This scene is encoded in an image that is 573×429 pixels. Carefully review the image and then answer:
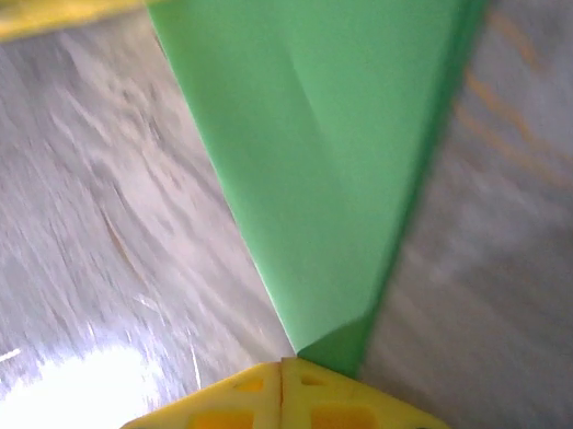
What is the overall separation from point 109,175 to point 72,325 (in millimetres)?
66

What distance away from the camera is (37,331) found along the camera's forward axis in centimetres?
17.1

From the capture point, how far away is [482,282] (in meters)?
0.067

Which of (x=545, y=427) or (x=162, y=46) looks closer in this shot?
(x=545, y=427)

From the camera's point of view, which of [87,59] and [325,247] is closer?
[325,247]

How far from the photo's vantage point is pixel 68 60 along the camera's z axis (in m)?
0.123

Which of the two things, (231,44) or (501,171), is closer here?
(501,171)

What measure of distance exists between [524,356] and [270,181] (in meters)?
0.054

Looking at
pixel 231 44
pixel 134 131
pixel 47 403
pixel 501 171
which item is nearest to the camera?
pixel 501 171

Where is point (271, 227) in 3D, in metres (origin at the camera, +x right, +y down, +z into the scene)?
(-0.003, 0.003, 0.090)

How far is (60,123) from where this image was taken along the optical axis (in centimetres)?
13.1

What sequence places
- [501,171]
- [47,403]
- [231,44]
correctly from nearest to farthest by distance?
1. [501,171]
2. [231,44]
3. [47,403]

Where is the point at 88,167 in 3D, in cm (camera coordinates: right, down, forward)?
(-5.9, -1.4, 12.7)

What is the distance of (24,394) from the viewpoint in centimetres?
19.4

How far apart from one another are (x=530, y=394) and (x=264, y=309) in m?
0.052

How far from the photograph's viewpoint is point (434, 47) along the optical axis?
6.5cm

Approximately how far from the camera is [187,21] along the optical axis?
0.093 m

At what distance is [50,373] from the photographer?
0.172m

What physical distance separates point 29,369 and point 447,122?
0.201m

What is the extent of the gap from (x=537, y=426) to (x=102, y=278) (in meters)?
0.119

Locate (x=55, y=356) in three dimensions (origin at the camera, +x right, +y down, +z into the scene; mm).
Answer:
(-92, 56, 166)

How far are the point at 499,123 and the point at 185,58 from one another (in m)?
0.066

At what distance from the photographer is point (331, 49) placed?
0.246 ft
